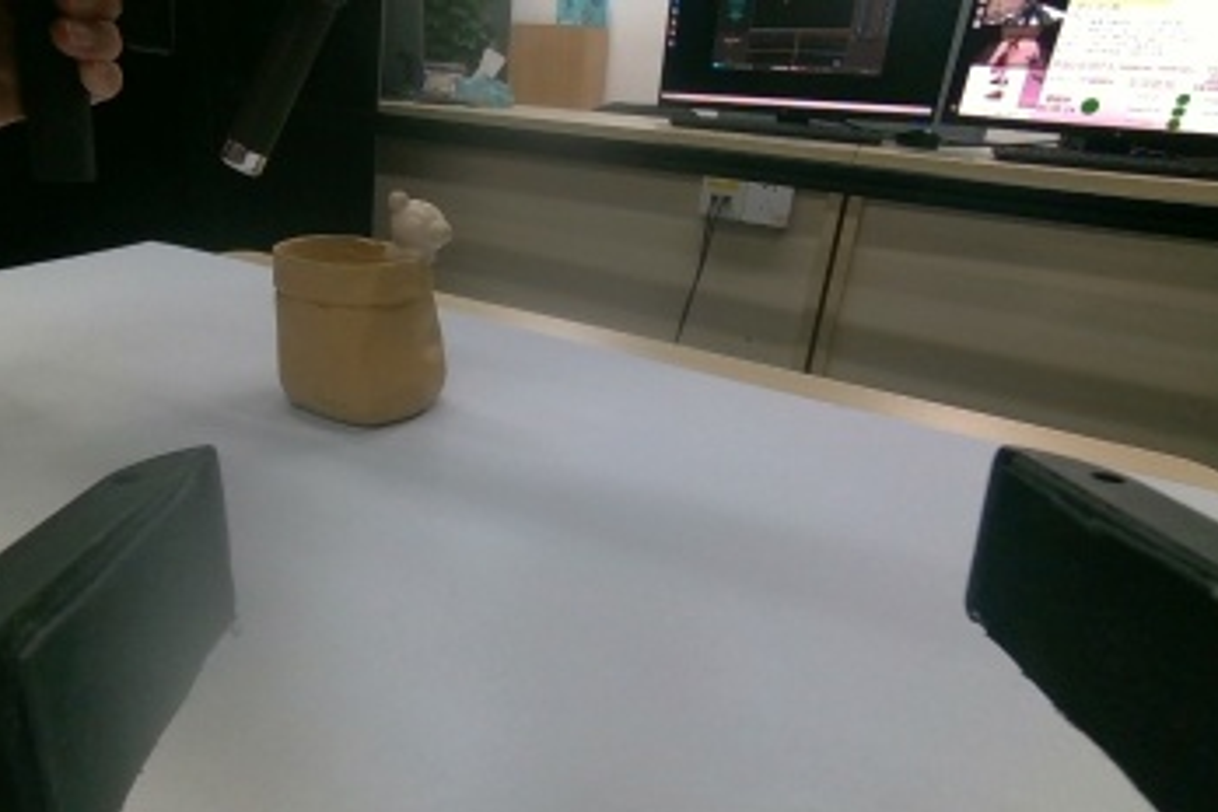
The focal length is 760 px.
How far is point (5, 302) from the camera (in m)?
0.507
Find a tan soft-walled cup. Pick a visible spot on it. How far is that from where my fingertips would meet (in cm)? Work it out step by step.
Where the fingertips would meet: at (587, 463), depth ≈ 11.2 cm
Tan soft-walled cup: at (362, 355), depth ≈ 35.4 cm
Ahead = object depth - fingertip depth = 35.4 - 11.2 = 24.2 cm
Right of the fingertips ≈ -8.6 cm
Down from the fingertips ≈ -3.6 cm
Straight-line distance = √(ahead² + right² + down²) = √(24.2² + (-8.6)² + (-3.6)²) = 25.9 cm
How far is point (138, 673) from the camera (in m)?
0.070
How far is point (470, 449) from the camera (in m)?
0.353
